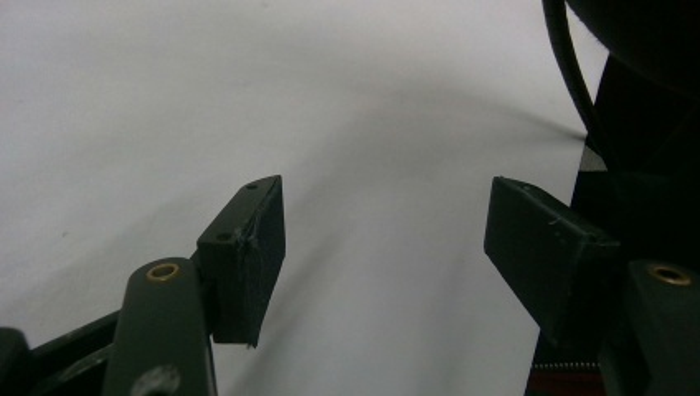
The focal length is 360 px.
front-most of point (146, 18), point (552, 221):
Point (552, 221)
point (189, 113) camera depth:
17.9 cm
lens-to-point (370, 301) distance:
16.0 cm
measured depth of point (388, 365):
14.8 cm
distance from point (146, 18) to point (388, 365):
22.4 cm
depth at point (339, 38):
26.0 cm
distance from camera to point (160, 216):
14.7 cm
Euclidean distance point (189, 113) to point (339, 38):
13.1 cm
